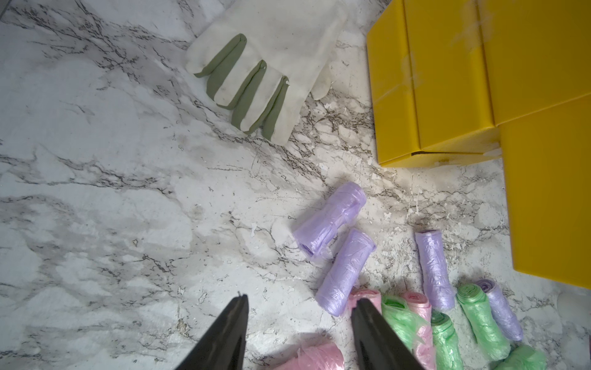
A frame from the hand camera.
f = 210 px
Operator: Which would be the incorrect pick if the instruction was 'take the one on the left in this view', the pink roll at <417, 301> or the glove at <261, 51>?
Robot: the pink roll
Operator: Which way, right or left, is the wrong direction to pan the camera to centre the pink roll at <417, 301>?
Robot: left
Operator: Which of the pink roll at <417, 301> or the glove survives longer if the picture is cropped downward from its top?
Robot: the pink roll
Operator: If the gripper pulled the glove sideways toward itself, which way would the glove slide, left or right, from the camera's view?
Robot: right
